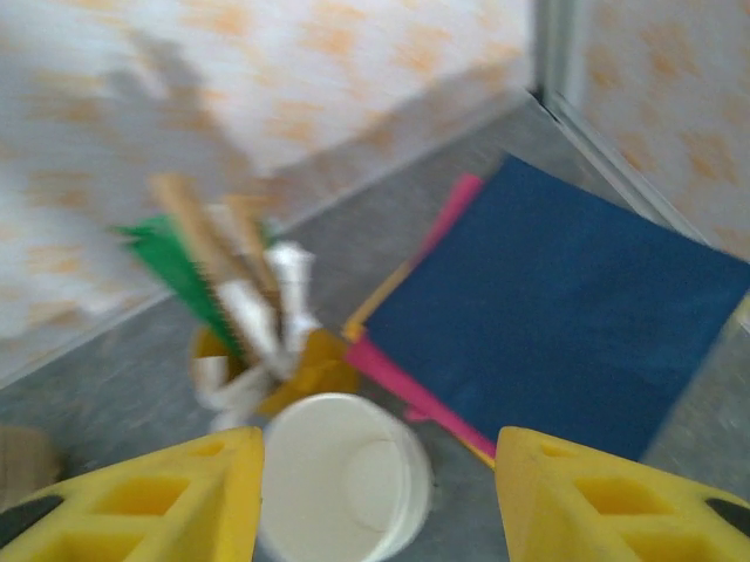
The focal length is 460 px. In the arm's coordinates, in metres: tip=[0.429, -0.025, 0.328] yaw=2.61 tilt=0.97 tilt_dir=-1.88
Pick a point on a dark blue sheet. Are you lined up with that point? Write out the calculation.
Dark blue sheet: pixel (560, 316)
Where the gripper would land if lowered straight down: (494, 494)
Error right in the picture ≈ 0.061 m
Error up in the picture ≈ 0.117 m
Picture right, in the arm's axes = (cos(yaw), sin(yaw)) = (cos(2.61), sin(2.61)) = (-0.862, 0.507)
Picture up, in the arm's axes = (-sin(yaw), cos(yaw)) = (-0.507, -0.862)
Move = error right · picture right + error up · picture up = 0.061 · (-0.862, 0.507) + 0.117 · (-0.507, -0.862) = (-0.112, -0.070) m
New position = tip + move = (0.429, -0.025) + (-0.112, -0.070) = (0.317, -0.095) m
Distance to move = √((-0.112)² + (-0.070)²) = 0.132 m
Lined up (within 0.02 m)? 0.132 ≥ 0.02, so no
